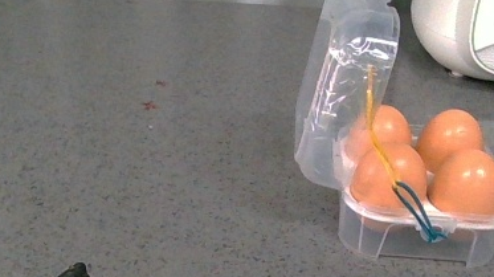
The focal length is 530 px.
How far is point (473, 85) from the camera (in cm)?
54.0
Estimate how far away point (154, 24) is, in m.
0.66
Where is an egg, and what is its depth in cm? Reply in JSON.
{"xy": [468, 184], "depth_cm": 28.7}
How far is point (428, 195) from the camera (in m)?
0.30
